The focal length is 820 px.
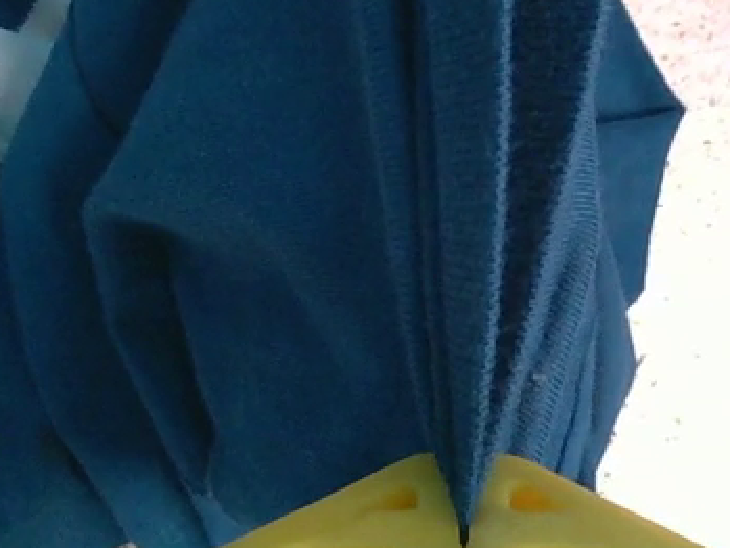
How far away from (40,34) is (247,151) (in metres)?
0.131

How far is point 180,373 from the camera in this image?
0.176 m

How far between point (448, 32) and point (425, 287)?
0.024 metres

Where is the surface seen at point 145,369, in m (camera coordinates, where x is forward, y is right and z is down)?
(0.174, -0.044, 0.019)

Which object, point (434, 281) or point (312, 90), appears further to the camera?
point (312, 90)

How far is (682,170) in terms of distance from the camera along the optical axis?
31.0cm

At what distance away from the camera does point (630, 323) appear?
0.282 meters

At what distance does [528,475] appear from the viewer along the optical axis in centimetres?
8.6

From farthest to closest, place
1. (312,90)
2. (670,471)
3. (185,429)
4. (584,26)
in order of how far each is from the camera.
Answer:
(670,471), (185,429), (312,90), (584,26)

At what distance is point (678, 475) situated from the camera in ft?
0.889

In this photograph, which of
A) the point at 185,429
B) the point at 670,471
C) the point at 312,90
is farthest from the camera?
the point at 670,471

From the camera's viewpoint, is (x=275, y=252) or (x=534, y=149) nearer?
(x=534, y=149)

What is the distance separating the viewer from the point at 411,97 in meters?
0.073

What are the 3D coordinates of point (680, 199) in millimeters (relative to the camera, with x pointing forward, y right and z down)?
(305, 123, -29)

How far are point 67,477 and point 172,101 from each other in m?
0.107

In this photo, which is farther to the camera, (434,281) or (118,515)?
(118,515)

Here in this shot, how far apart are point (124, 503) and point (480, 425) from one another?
13.9cm

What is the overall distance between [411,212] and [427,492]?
2.8 centimetres

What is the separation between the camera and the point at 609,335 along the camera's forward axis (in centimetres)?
25.5

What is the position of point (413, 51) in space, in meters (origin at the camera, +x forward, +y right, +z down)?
(0.071, 0.004, -0.020)

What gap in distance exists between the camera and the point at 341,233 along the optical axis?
10.3 centimetres

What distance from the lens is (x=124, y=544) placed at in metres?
0.214

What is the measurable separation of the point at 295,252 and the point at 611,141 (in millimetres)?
208
